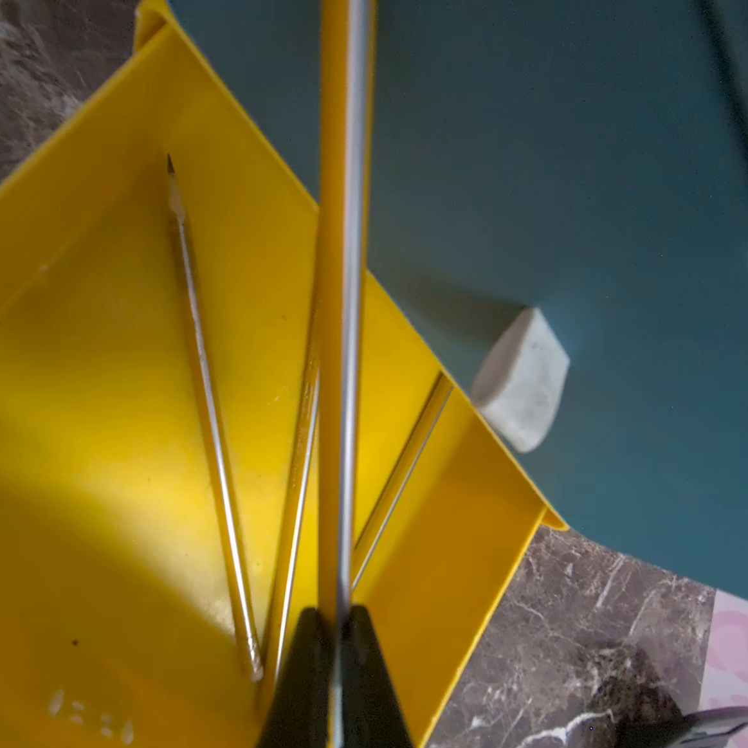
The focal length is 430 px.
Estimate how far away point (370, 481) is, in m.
0.199
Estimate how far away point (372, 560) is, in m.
0.199
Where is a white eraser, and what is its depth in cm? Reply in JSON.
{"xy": [522, 376], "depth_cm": 8.0}
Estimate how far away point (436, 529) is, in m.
0.193
